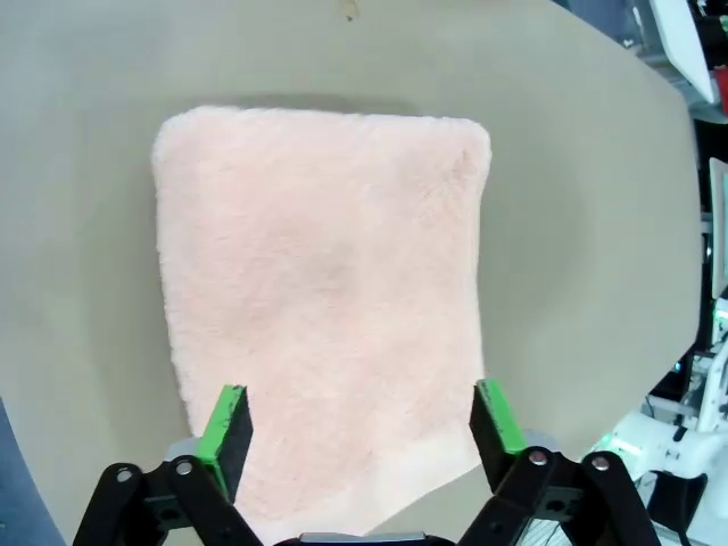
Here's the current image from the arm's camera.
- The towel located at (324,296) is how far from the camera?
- 21.9 cm
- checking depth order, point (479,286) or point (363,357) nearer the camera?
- point (363,357)
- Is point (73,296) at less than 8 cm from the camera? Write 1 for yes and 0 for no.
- 0
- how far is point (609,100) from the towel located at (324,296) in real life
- 50.2 cm
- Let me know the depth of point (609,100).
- 46.1 cm
